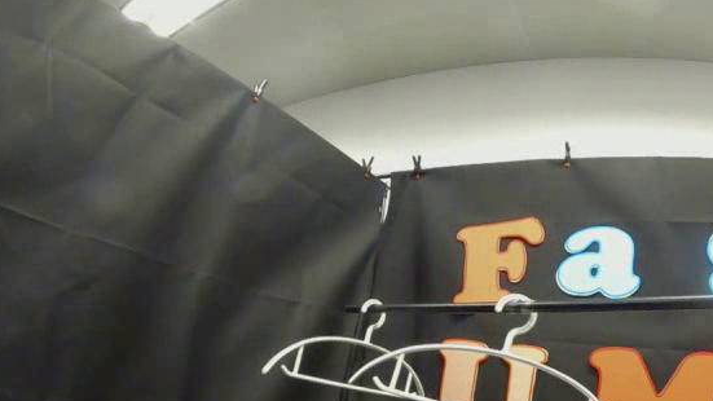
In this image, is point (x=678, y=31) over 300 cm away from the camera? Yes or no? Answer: no
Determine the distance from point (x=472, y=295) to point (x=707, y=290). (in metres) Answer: I'd say 0.633 m.
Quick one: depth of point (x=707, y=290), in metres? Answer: 0.682 m or so.
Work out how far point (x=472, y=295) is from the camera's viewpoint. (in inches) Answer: It's 42.5 in away.
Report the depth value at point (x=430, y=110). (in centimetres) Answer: 263.2 cm, roughly.
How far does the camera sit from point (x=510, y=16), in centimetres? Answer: About 208.7 cm from the camera.
